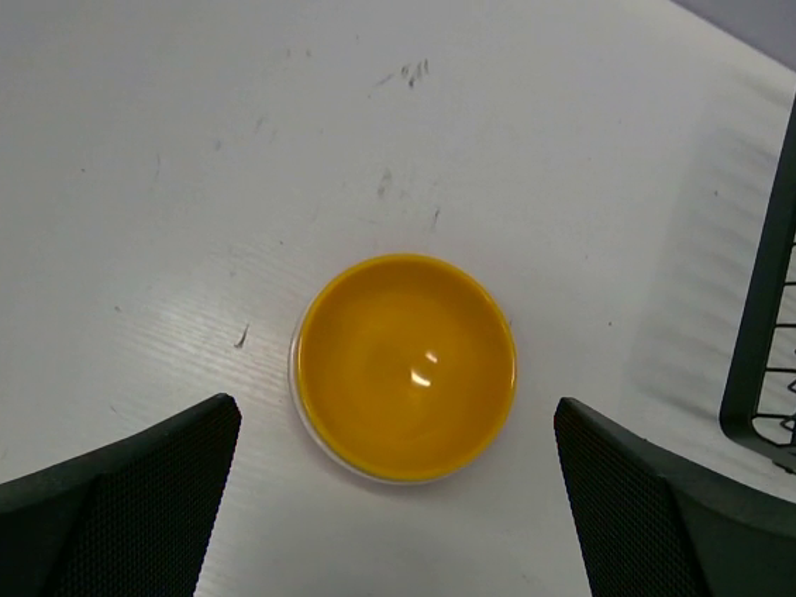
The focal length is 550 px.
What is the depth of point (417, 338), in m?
0.299
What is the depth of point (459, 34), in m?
0.387
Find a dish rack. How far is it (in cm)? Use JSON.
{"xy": [795, 401], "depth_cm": 39.9}
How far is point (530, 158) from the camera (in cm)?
38.4
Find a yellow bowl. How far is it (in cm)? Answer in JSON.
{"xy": [405, 348], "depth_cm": 29.8}
